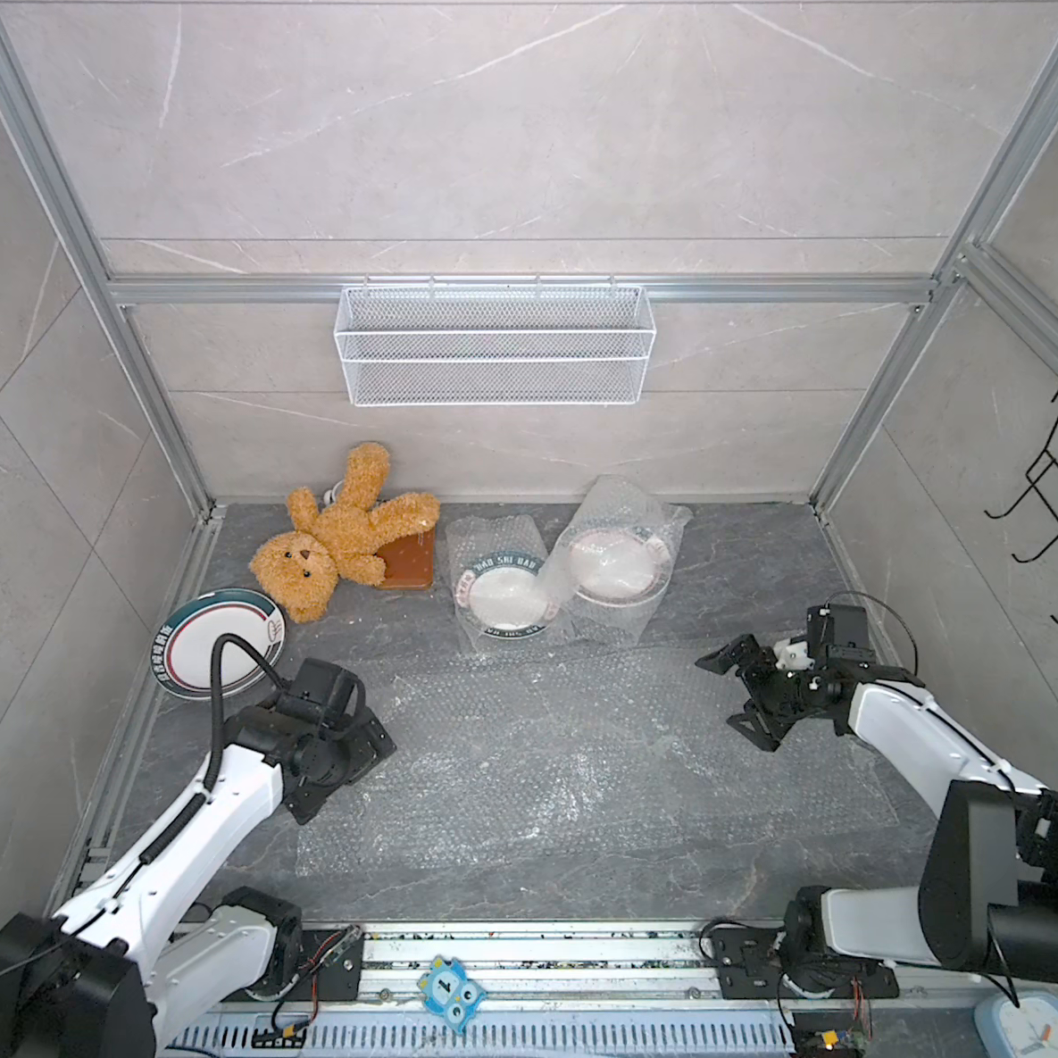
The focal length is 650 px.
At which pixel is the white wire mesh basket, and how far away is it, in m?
(537, 334), 0.873 m
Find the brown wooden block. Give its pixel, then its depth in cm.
(410, 558), 110.7 cm
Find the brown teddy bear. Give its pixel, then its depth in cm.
(298, 567), 101.9 cm
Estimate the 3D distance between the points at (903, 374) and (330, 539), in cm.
95.4
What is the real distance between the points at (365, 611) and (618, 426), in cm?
53.9
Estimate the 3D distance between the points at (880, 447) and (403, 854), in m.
1.007
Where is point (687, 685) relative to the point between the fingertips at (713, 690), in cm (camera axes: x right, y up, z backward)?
-1.2, -0.8, -7.6
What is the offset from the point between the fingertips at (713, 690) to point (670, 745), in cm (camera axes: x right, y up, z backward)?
-5.8, -7.9, -1.1
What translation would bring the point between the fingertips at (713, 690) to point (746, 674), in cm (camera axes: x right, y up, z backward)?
0.4, 4.1, 10.4
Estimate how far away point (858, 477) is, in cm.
118.9
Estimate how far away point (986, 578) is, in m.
0.898
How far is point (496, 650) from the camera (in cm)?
101.8
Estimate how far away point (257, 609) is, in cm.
105.0
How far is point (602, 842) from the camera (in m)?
0.841
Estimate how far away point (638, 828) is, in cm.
85.1
